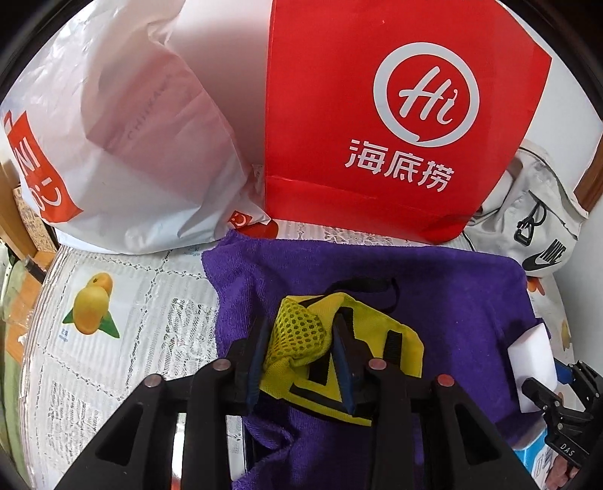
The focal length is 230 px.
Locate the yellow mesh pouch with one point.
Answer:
(302, 339)

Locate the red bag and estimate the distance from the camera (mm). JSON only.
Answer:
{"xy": [396, 124], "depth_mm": 134}

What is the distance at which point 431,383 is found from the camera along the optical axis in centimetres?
6.5

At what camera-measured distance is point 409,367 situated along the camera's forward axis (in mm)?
121

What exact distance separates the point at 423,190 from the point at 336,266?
0.349 ft

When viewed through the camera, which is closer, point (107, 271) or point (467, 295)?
point (107, 271)

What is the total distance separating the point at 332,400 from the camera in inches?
3.80

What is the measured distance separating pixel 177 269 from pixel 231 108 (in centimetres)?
16.6

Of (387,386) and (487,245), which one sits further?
(487,245)

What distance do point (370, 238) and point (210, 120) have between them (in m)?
0.187

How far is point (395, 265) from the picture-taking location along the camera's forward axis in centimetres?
18.7

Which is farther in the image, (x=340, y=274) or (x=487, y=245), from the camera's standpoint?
(x=487, y=245)

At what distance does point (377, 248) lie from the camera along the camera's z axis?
18.2 cm

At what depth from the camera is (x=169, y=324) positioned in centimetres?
16.0

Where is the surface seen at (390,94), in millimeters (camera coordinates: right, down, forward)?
(62, -112, 116)

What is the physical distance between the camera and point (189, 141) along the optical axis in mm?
128

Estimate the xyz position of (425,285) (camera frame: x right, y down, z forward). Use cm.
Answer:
(12.6, 2.4, 20.3)

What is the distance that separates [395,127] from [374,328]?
0.141 m

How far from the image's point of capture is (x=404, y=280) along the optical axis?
19.9cm
